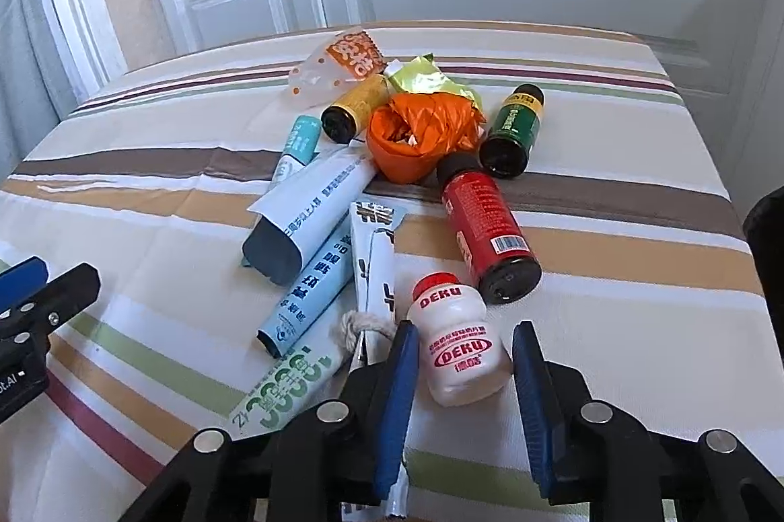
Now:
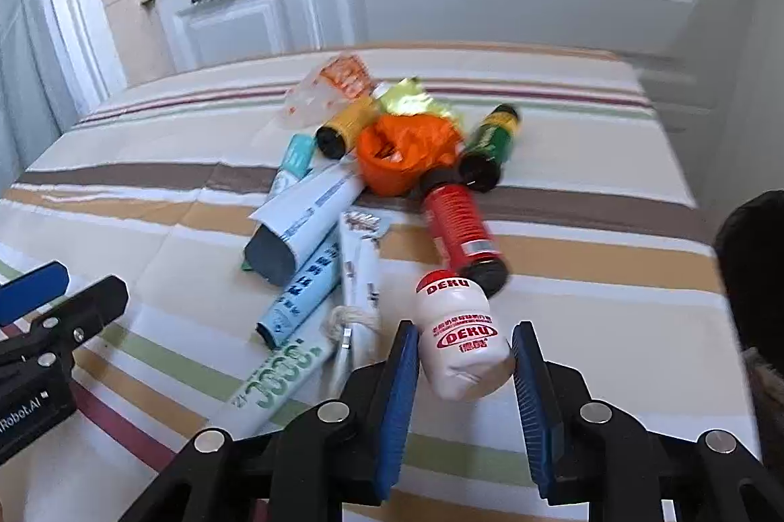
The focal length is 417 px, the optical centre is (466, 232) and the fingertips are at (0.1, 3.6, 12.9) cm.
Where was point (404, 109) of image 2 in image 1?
[419, 88]
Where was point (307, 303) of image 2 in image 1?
[314, 305]
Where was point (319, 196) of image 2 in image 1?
[326, 185]
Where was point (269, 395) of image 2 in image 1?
[273, 412]
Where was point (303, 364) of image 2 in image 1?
[310, 377]
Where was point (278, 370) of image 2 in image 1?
[283, 384]
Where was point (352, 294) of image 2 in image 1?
[366, 297]
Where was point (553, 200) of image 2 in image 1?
[580, 189]
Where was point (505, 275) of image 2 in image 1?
[538, 275]
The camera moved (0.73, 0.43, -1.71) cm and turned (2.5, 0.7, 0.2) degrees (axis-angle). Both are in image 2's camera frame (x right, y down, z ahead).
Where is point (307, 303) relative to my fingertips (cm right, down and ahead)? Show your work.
Same point in image 1: (314, 305)
Lens distortion: small
Without the rotation = (314, 305) rotated by (-2.5, -0.7, -0.2) degrees = (307, 325)
Parallax in y = 325 − 303 = 22 px
Pixels from centre = 325 − 232 = 93 px
Depth = (focal length × move down − pixels from centre × move ahead) ÷ parallax = (417 × 0.43 − 93 × (-1.71)) ÷ 22 = (179.31 − (-159.03)) ÷ 22 = 338.34 ÷ 22 = 15.4 cm
Right of the camera ≈ -6.3 cm
Down from the camera ≈ 2.8 cm
From the fingertips = (right, down, depth) − fingertips = (-6.3, 2.8, 15.4) − (0.1, 3.6, 12.9) = (-6.4, -0.8, 2.5) cm
If I closed now, would that point be between the fingertips? no
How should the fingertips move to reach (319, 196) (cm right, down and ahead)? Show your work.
Same point in image 1: (326, 185)
Lens distortion: small
Without the rotation = (326, 185) rotated by (-2.5, -0.7, -0.2) degrees = (321, 204)
Parallax in y = 204 − 196 = 8 px, too small to triangulate
Estimated depth ≈ 18.5 cm
Right of the camera ≈ -6.9 cm
Down from the camera ≈ -1.7 cm
From the fingertips = (right, down, depth) − fingertips = (-6.9, -1.7, 18.5) − (0.1, 3.6, 12.9) = (-7.0, -5.3, 5.6) cm
If I closed now, would that point be between the fingertips? no
